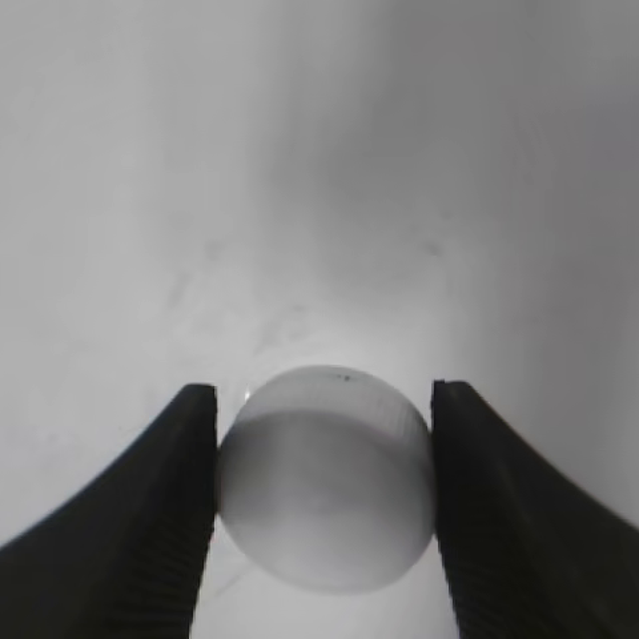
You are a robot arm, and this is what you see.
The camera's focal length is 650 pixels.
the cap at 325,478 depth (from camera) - 10.8 centimetres
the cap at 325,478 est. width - 3.6 centimetres
